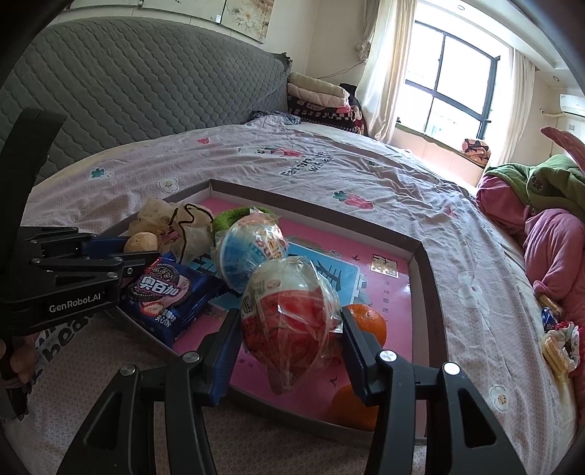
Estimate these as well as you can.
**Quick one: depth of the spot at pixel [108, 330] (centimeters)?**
12.1 centimeters

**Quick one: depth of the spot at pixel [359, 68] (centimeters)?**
181.3 centimeters

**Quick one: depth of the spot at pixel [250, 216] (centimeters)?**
16.7 centimeters

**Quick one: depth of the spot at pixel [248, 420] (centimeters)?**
10.0 centimeters

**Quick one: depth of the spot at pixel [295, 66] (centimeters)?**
180.8 centimeters

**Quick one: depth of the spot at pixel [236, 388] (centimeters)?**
8.7 centimeters

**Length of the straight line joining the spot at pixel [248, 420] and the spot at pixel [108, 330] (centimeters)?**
12.2 centimeters

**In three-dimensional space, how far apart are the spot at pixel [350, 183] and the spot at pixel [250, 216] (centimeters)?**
34.1 centimeters

